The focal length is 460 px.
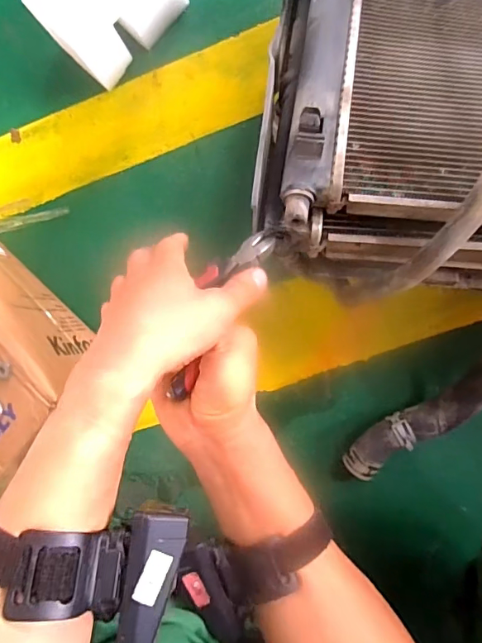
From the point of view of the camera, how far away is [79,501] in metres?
0.232

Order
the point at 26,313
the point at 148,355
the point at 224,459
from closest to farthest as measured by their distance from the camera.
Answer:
the point at 148,355 → the point at 224,459 → the point at 26,313

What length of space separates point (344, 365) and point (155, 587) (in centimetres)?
39.7

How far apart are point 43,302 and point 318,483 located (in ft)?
1.329

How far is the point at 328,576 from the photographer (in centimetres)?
31.3

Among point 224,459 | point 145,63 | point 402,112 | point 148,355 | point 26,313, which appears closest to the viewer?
point 148,355

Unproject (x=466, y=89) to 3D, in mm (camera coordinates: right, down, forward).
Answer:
(192, -198, 388)

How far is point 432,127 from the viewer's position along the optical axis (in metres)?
0.370

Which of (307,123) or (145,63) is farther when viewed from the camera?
(145,63)

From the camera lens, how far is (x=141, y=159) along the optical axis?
619mm

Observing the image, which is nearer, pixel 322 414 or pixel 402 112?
pixel 402 112

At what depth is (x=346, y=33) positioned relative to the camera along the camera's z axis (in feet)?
1.305

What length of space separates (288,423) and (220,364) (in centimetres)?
30.5

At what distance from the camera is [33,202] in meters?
0.638

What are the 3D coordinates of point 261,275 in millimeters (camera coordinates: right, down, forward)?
(15, -34, 338)

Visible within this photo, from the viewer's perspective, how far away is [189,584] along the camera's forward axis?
1.063ft

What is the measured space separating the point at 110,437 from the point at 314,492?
401 millimetres

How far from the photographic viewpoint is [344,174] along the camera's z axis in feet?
1.151

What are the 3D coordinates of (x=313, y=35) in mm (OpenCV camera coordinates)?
(66, -257, 405)

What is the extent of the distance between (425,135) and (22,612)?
404 mm

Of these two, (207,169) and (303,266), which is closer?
(303,266)

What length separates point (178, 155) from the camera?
61.6 cm

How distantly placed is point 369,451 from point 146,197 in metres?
0.432
